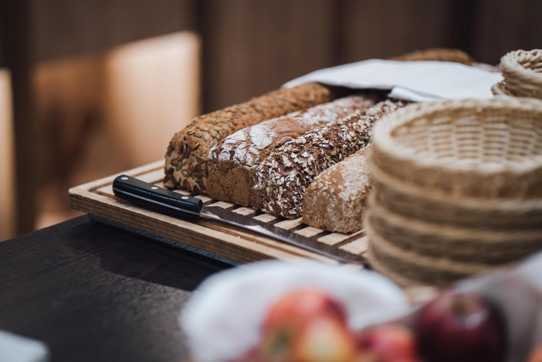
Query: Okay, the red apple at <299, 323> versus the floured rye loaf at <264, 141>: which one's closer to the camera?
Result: red apple
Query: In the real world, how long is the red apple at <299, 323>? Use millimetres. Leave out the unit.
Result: 70
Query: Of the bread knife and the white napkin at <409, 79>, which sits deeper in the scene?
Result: white napkin
